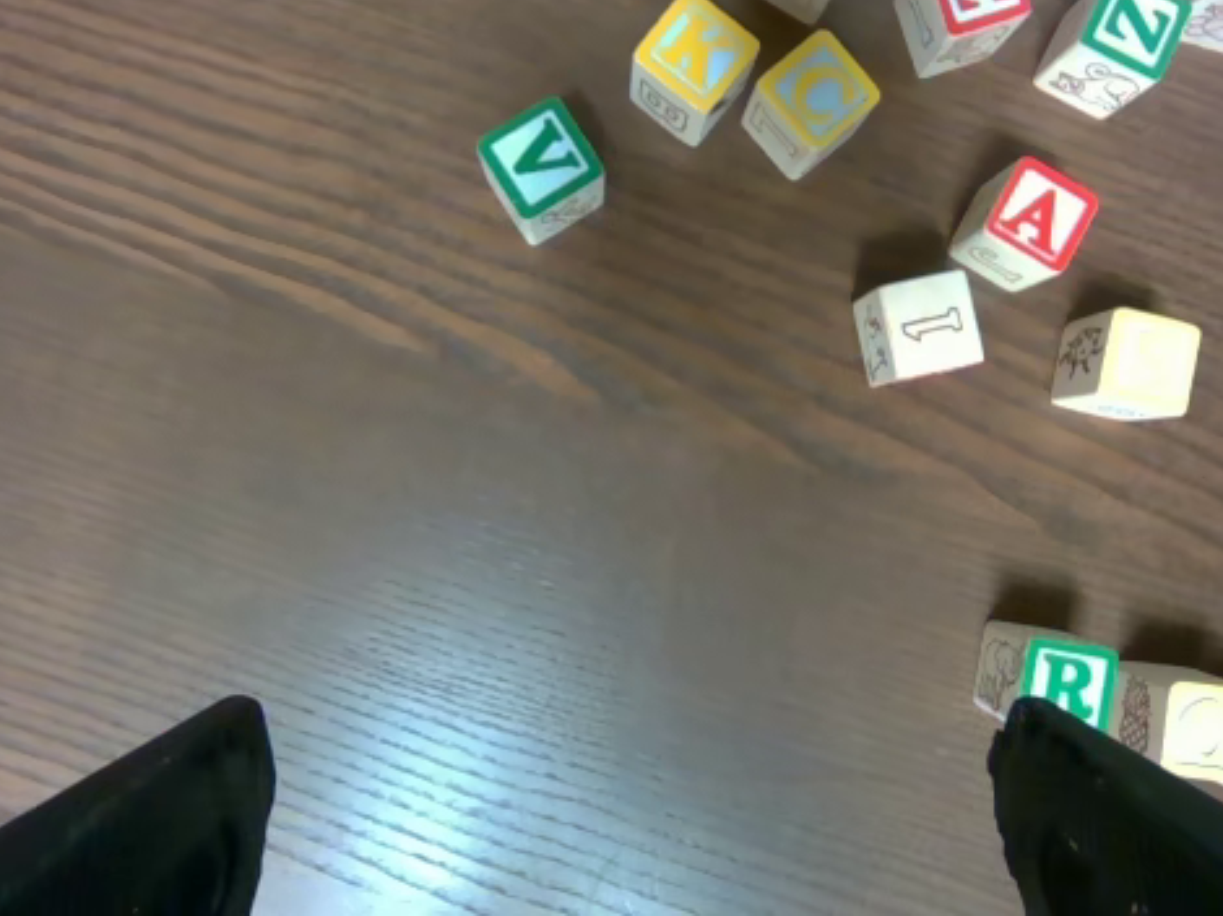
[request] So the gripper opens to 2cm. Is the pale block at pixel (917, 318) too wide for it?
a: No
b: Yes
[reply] b
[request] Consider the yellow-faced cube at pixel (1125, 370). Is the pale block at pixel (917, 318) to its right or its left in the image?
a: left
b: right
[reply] a
